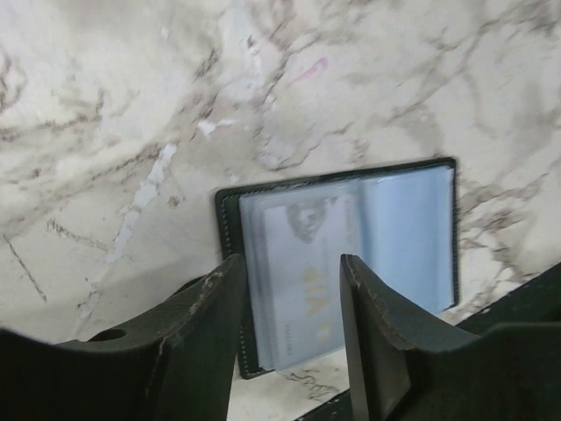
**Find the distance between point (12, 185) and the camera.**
15.9cm

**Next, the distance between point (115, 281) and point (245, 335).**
7.0cm

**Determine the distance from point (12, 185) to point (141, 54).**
7.4cm

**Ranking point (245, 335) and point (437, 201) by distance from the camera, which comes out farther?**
point (437, 201)

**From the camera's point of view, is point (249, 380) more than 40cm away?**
no

